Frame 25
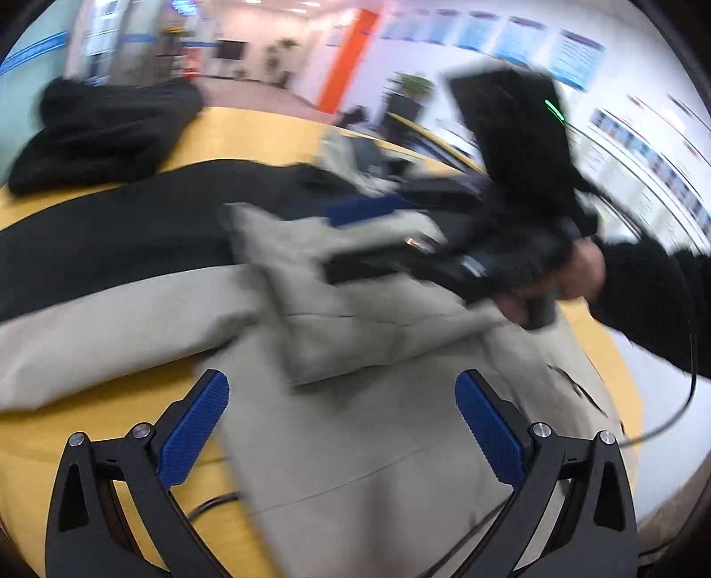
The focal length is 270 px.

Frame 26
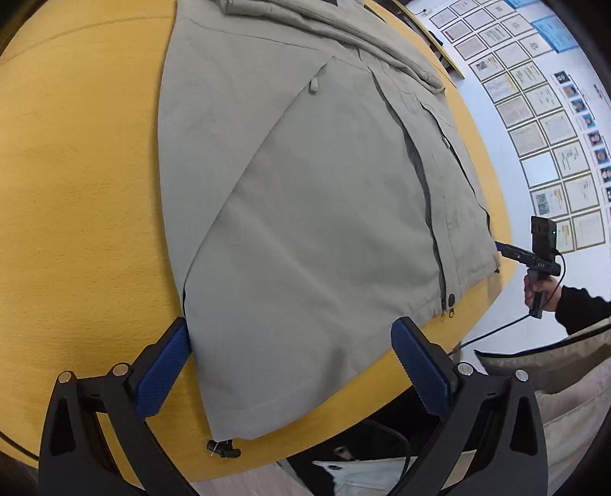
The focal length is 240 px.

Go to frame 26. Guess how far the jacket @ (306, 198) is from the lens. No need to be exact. It's roughly 15 centimeters from the lens.
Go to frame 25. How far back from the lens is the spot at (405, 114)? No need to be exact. About 246 centimeters.
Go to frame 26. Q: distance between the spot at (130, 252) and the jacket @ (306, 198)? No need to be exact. Best guess: 11 centimeters.
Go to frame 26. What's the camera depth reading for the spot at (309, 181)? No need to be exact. Roughly 15 centimeters from the viewpoint.
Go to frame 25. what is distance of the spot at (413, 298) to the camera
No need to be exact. Approximately 22 centimeters.
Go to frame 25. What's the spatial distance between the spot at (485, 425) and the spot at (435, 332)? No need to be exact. roughly 13 centimeters
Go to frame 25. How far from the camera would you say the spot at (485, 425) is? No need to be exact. Roughly 8 centimeters from the viewpoint.
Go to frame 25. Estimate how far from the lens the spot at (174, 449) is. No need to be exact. I'd say 6 centimeters.
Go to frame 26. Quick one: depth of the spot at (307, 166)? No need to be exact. Depth: 16 centimeters.
